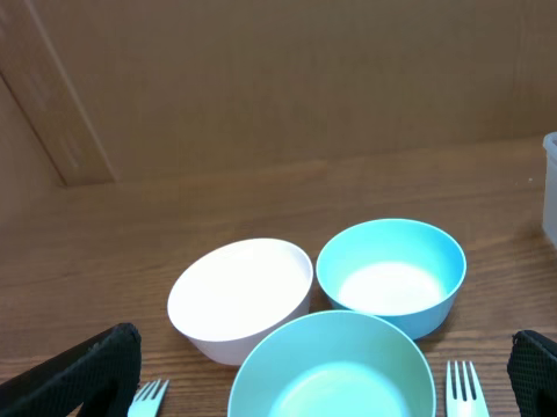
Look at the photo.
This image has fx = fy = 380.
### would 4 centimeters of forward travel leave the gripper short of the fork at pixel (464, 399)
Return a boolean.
True

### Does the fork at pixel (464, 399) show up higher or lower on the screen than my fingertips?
Lower.

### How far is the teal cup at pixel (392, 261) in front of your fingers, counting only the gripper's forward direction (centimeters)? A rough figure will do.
24 centimeters.

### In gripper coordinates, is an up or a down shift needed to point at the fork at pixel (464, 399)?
Down.

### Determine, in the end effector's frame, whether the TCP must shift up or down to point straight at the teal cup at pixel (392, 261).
Down.

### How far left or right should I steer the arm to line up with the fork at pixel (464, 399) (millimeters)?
89 millimeters to the right.

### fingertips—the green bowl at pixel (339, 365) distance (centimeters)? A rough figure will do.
19 centimeters.

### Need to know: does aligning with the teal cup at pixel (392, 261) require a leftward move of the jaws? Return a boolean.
False

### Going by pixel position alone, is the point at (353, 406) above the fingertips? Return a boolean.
False.

